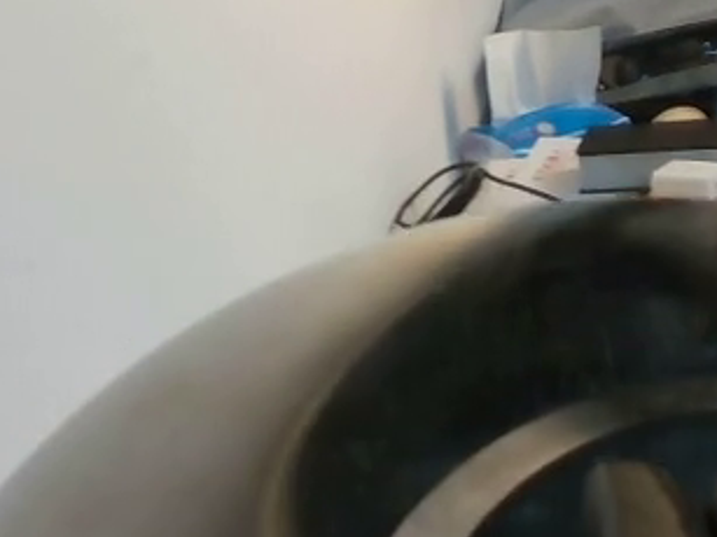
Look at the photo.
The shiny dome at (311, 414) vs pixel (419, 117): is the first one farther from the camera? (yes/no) No.
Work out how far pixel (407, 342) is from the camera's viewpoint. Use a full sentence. Judging by eye, pixel (407, 342) is 20.2 cm from the camera.
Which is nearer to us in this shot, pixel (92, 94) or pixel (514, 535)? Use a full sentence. Weighing pixel (92, 94) against pixel (514, 535) for camera distance, the nearer is pixel (514, 535).
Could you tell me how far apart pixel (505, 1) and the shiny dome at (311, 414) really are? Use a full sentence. A string stretched from pixel (505, 1) to the shiny dome at (311, 414) would measure 109.6 cm.
